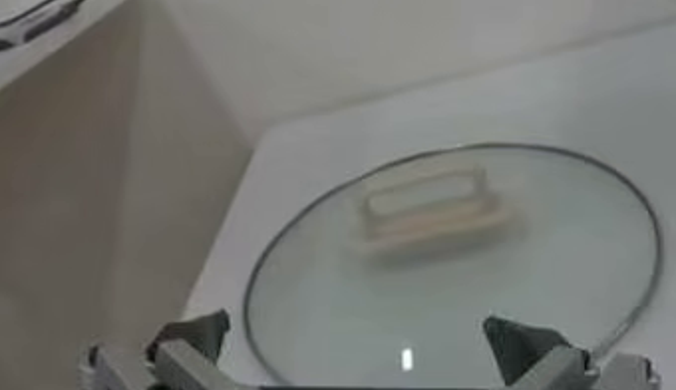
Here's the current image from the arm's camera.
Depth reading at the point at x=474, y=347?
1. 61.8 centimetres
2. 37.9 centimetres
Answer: 2. 37.9 centimetres
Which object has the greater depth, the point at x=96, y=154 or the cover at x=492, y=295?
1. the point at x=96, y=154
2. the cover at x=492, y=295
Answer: 1. the point at x=96, y=154
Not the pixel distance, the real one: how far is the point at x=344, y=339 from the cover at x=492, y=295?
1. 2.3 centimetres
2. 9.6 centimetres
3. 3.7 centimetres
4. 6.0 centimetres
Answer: 2. 9.6 centimetres
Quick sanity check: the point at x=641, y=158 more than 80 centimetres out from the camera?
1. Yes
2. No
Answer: 2. No
